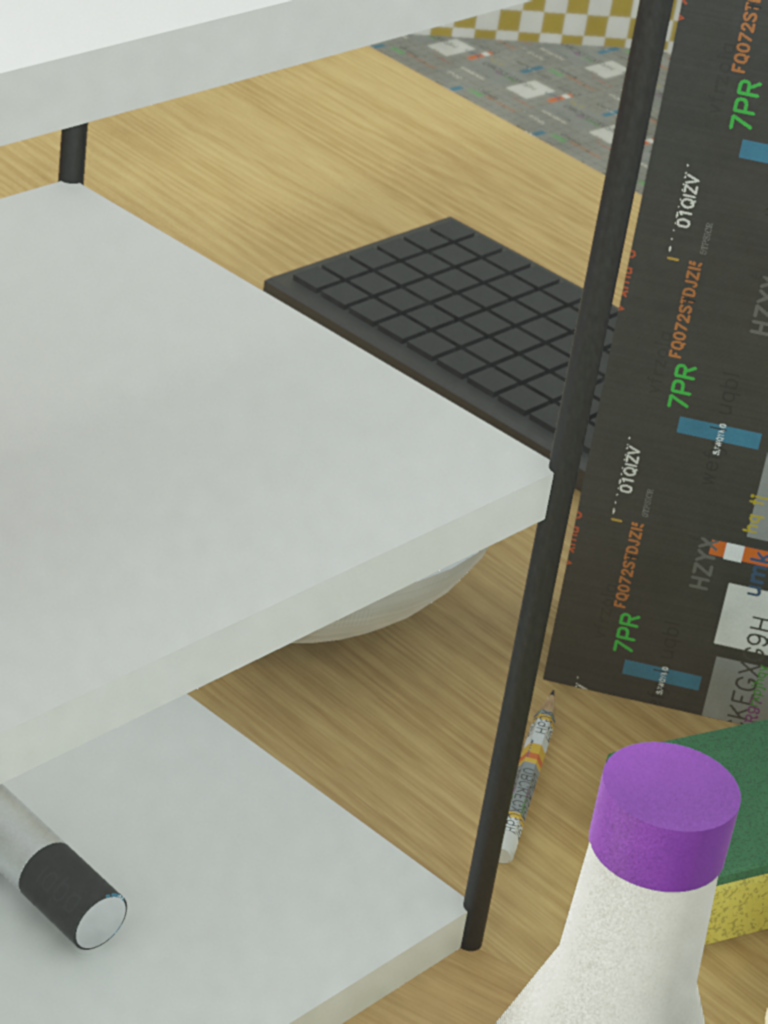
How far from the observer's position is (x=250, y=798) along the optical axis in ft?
2.78

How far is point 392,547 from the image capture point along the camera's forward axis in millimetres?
677

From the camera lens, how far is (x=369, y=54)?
1.46 meters

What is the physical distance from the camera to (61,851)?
2.560ft

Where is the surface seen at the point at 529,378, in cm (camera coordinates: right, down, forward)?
(6.6, -6.0, 112.1)

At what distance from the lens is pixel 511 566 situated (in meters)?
1.02

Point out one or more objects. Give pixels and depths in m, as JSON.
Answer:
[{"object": "pencil", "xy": [528, 775], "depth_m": 0.892}]

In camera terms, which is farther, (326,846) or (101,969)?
(326,846)

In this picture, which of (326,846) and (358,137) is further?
(358,137)

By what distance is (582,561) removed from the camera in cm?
92.3

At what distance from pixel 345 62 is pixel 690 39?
65.3 centimetres

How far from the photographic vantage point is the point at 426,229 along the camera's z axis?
48.60 inches

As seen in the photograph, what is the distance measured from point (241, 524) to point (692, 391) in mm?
254

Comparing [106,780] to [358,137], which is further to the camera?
[358,137]

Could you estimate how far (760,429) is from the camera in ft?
2.89

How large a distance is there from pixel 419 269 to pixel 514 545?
0.21 m

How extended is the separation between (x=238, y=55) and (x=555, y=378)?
596 millimetres

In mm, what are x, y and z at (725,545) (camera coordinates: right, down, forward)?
(125, 12, 907)
